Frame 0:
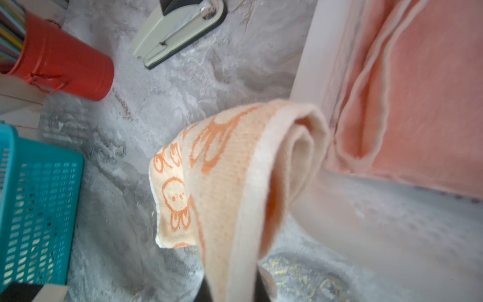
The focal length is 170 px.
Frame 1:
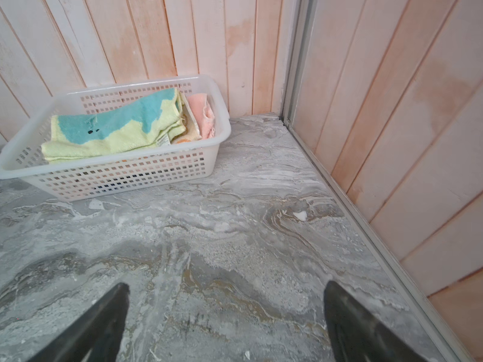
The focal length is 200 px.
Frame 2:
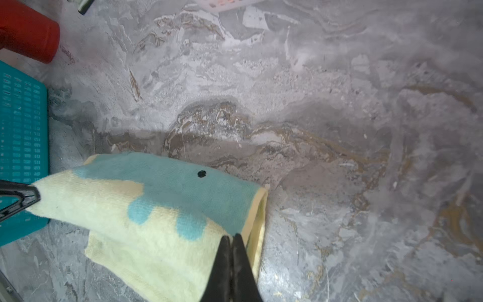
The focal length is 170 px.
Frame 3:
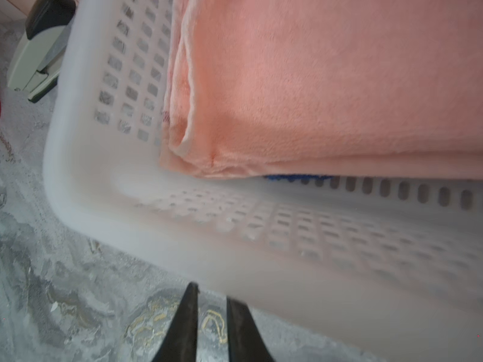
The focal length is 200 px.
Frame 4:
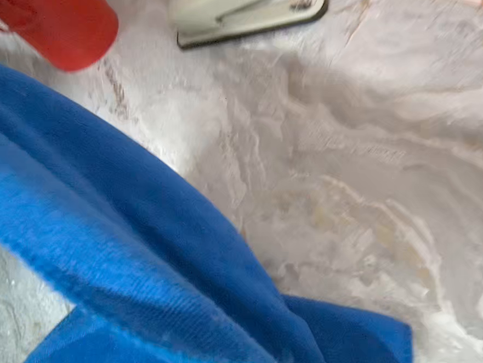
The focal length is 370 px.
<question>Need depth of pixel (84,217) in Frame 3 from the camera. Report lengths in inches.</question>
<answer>3.1</answer>
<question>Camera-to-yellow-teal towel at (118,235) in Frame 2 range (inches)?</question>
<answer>5.4</answer>
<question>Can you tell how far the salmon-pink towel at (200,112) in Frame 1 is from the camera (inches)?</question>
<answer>15.5</answer>
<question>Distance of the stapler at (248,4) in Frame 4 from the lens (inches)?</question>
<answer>13.9</answer>
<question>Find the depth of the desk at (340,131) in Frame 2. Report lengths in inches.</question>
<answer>5.4</answer>
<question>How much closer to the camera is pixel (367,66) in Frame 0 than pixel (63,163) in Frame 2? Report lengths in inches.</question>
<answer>7.9</answer>
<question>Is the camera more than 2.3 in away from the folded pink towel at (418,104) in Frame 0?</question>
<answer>Yes.</answer>
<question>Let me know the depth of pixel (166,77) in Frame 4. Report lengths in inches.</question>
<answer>15.6</answer>
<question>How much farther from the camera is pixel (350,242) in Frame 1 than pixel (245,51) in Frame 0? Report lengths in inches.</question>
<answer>3.5</answer>
